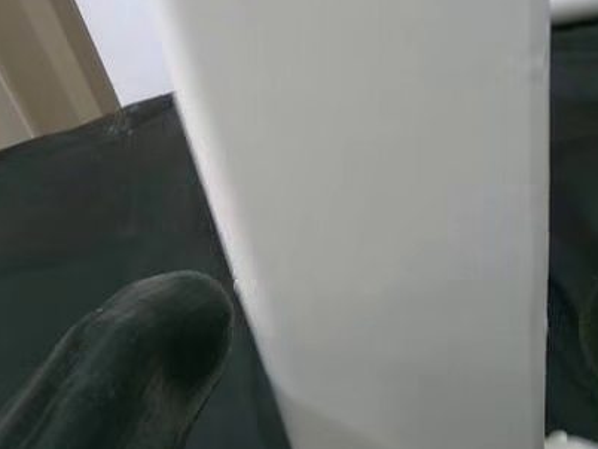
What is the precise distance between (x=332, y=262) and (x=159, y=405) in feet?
0.093

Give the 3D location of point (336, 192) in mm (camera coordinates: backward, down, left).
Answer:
(-73, -4, -5)

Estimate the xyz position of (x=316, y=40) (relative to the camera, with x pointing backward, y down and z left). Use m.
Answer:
(-0.069, -0.020, -0.002)

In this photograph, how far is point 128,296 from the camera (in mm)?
87

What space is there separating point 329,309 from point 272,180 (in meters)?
0.019

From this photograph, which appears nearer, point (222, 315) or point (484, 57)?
point (484, 57)

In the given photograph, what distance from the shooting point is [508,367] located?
0.084 m

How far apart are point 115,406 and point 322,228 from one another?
0.101 feet

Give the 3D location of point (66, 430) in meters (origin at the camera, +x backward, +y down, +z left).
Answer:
(-0.061, 0.020, 0.023)

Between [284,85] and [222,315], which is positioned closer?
[284,85]

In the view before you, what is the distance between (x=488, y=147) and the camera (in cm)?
6.9

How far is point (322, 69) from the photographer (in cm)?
6.9

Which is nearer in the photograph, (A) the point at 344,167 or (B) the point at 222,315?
(A) the point at 344,167

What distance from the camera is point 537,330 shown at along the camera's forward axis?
84mm

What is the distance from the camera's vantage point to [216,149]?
7.3 cm

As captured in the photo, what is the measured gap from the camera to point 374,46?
0.067 meters

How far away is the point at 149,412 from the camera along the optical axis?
0.241 ft

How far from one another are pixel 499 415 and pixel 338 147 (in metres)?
0.048

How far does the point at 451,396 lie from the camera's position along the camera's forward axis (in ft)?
0.279
